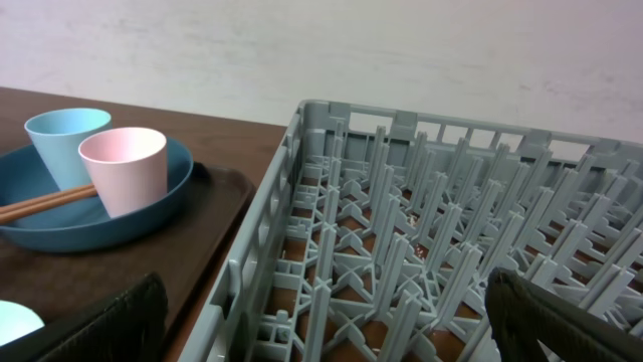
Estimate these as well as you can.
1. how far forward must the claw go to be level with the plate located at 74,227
15.2 cm
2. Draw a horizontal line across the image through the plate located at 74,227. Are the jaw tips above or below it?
Below
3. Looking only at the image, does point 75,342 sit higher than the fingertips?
No
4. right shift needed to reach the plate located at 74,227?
No
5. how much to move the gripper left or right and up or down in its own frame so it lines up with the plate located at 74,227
Left 20.2 cm and down 7.5 cm
